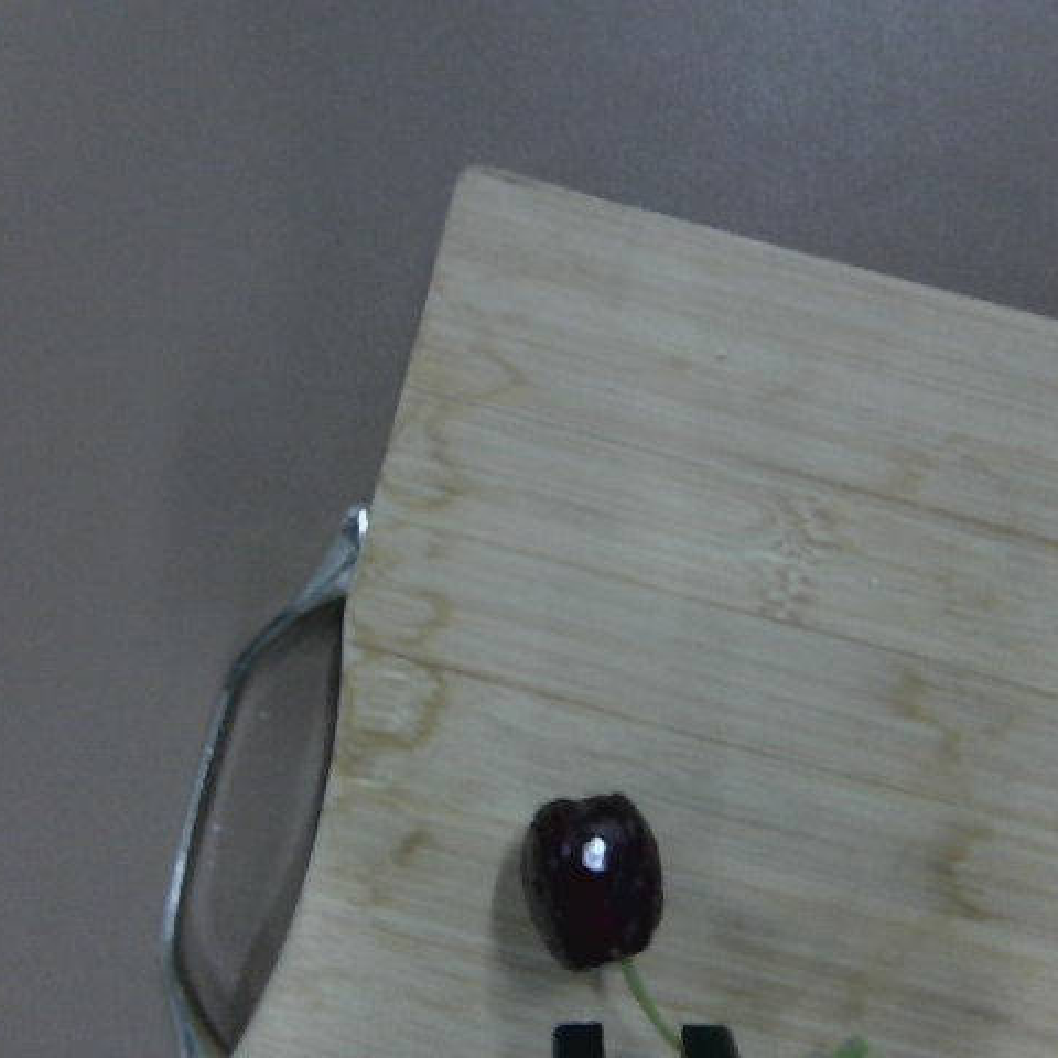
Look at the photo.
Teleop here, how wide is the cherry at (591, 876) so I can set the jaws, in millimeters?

22 millimeters

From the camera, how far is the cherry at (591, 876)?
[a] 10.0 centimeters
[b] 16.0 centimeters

b

